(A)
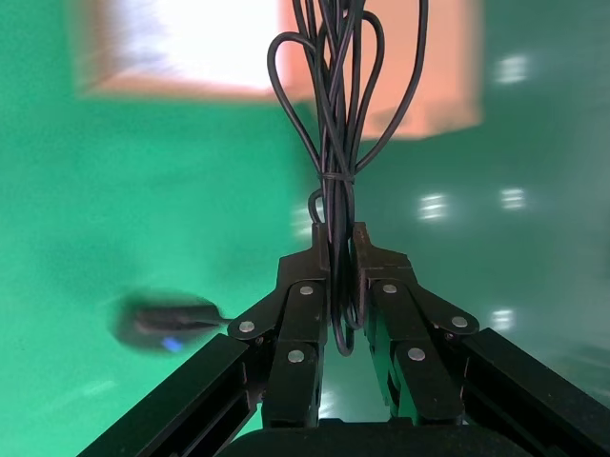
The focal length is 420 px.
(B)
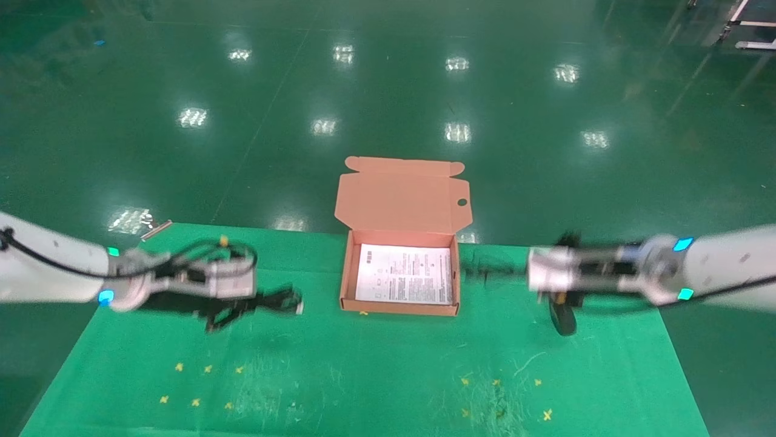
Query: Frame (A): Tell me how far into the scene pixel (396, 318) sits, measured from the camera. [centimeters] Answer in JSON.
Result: {"estimate_cm": 10.2}
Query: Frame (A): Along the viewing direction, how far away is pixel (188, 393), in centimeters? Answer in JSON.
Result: {"estimate_cm": 8.1}
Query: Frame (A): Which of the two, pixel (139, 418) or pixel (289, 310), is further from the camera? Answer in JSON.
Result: {"estimate": "pixel (289, 310)"}
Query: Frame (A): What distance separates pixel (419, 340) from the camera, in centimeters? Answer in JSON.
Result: {"estimate_cm": 9.3}
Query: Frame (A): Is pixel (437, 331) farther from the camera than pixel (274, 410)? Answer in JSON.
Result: {"estimate": true}
